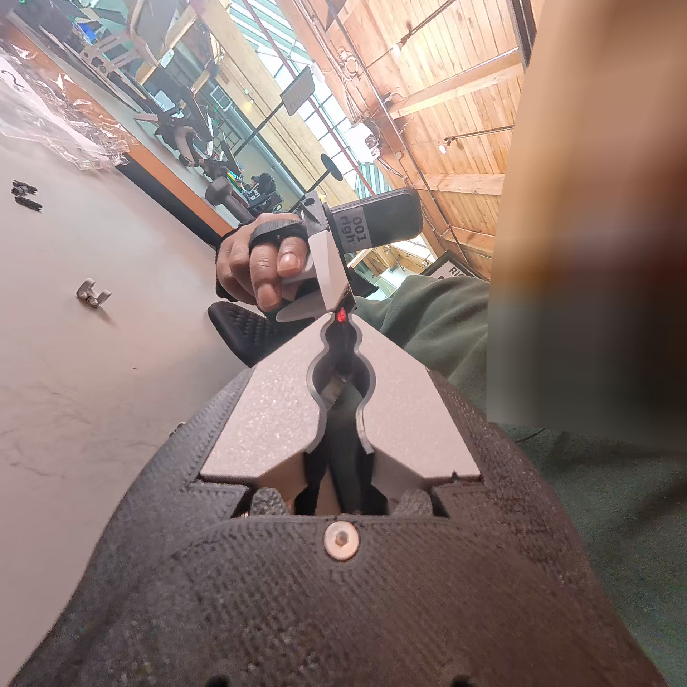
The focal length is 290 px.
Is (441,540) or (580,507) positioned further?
(580,507)

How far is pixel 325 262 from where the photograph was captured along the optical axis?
17.0cm

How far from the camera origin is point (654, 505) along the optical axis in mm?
183

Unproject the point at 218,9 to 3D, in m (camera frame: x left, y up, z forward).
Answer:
(1.851, 4.936, 4.254)

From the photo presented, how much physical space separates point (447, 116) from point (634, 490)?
4872mm

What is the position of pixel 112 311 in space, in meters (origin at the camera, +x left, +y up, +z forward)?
(0.185, 0.025, 0.231)

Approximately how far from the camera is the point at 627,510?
0.186m

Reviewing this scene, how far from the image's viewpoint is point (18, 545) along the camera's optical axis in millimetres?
102

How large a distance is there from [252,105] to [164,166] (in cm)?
554.5

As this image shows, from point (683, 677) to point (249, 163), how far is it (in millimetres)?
5386

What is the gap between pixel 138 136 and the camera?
58.0 centimetres

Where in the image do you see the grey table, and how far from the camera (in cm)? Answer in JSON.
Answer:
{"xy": [93, 371], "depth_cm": 17.7}

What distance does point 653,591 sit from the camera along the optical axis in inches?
6.34

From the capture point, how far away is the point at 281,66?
4610 mm

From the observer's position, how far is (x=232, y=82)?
4566mm

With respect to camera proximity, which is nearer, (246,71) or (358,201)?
(358,201)

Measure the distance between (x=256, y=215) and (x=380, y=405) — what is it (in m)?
2.768

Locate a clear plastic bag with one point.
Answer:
(55, 122)

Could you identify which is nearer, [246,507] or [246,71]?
[246,507]
